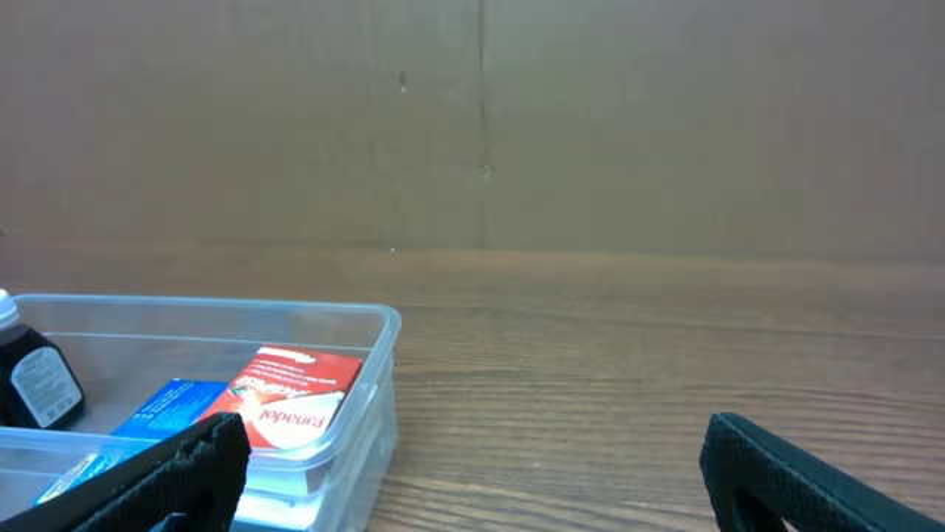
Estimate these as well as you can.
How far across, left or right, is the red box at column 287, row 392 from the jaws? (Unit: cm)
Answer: 11.0 centimeters left
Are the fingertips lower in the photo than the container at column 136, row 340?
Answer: yes
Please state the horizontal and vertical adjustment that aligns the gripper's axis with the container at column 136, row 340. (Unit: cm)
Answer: 26.4 centimeters left / 14.0 centimeters down
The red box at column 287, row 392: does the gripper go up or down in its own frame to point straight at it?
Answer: down
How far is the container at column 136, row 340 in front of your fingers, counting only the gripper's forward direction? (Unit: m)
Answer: 0.243 meters
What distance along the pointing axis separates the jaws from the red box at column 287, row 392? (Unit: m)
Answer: 0.156 meters
